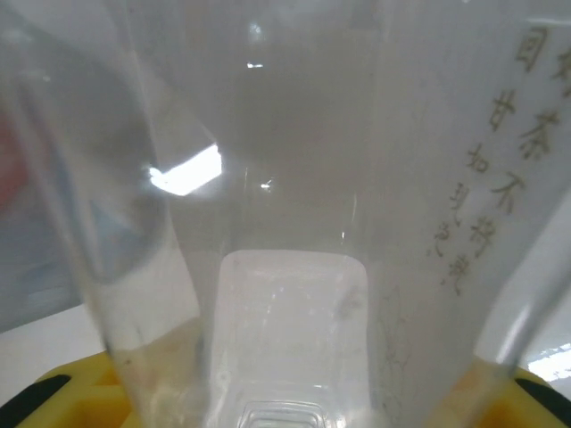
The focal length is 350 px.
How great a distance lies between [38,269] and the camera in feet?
1.167

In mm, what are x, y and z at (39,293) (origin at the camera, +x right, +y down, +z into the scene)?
(-255, 83, 362)

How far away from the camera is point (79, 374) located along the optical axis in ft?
0.209

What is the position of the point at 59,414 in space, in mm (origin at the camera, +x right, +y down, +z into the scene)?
(-34, 30, 53)

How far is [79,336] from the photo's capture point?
344mm

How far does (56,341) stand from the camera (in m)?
0.356

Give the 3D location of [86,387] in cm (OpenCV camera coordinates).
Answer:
(-3.4, 3.0, 6.0)

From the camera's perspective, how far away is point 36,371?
1.199 feet

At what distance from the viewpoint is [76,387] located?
0.195 ft

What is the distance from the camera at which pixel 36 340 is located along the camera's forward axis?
1.206 feet

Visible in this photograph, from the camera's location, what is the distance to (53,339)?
1.176 ft

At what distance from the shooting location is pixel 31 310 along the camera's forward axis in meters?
0.368
